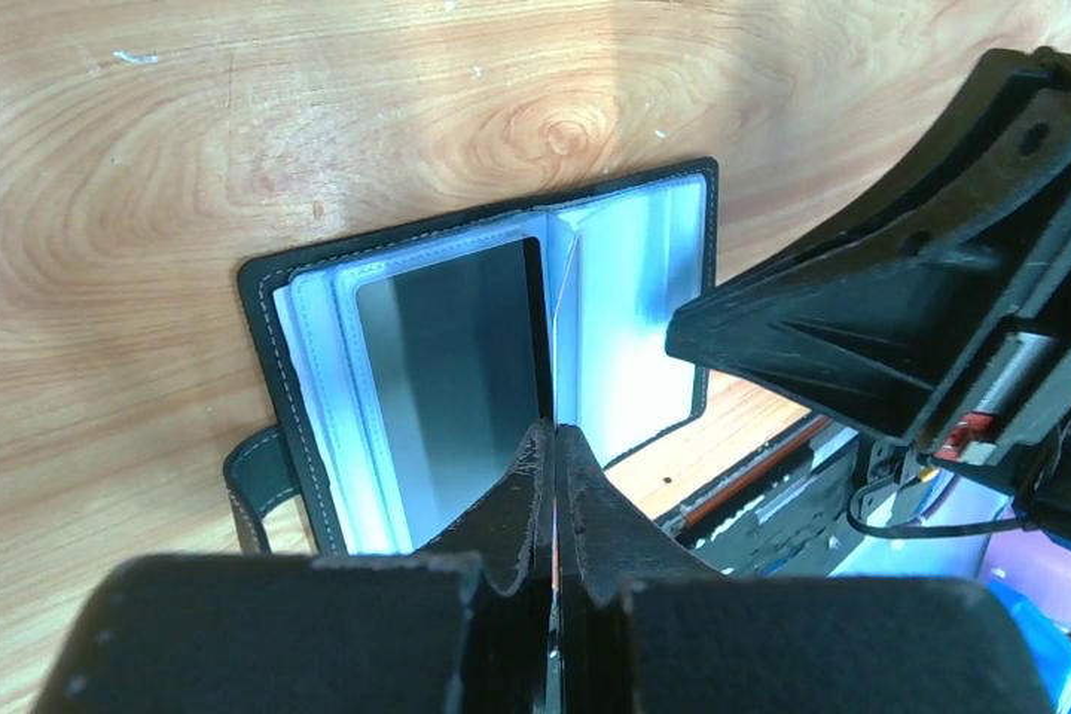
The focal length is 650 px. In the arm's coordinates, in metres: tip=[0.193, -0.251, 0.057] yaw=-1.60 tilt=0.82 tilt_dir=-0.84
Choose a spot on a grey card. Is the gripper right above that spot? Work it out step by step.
Grey card: pixel (448, 372)
Spot straight below the gripper: (460, 380)
Gap right in the picture ≈ -0.004 m
Gap up in the picture ≈ 0.004 m
Picture right, in the arm's axes = (cos(yaw), sin(yaw)) = (cos(-1.60), sin(-1.60)) = (-0.029, -1.000)
Picture up, in the arm's axes = (-sin(yaw), cos(yaw)) = (1.000, -0.029)
Move = gap right × picture right + gap up × picture up = -0.004 × (-0.029, -1.000) + 0.004 × (1.000, -0.029) = (0.004, 0.004) m
Goal = tip + move = (0.193, -0.251) + (0.004, 0.004) = (0.197, -0.247) m
Length of the move = √(0.004² + 0.004²) = 0.006 m
Lined up (within 0.02 m)? 0.006 < 0.02, so yes
